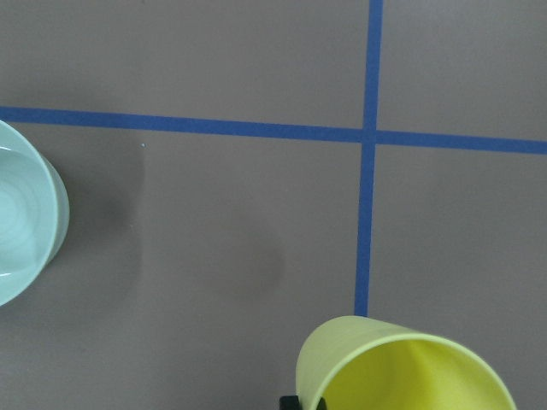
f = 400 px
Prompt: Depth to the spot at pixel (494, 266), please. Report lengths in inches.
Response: The spot at pixel (494, 266) sits about 11.8 in away.

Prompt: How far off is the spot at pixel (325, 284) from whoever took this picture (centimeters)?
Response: The spot at pixel (325, 284) sits about 28.8 cm away.

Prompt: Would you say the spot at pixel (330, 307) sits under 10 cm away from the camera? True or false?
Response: False

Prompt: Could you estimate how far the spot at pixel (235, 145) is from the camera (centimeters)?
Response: Roughly 28.0 cm from the viewpoint.

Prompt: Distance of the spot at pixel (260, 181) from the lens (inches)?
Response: Close to 11.1 in.

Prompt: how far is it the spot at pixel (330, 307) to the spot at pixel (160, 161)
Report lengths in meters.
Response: approx 0.160 m

